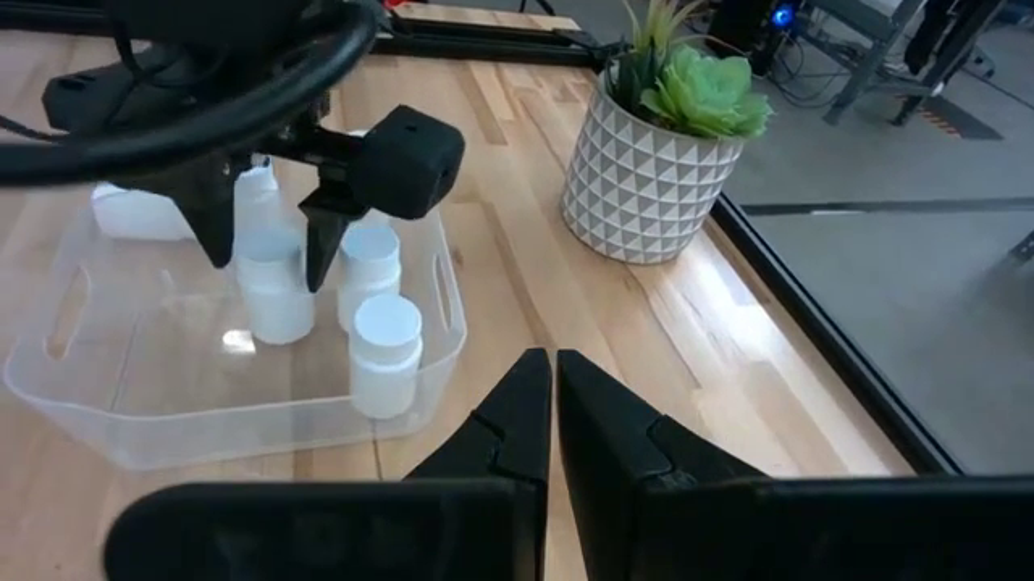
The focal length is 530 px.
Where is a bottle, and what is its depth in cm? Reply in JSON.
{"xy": [385, 341], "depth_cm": 26.8}
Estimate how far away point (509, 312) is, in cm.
40.1
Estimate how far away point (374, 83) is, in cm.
60.1
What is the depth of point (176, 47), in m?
0.21
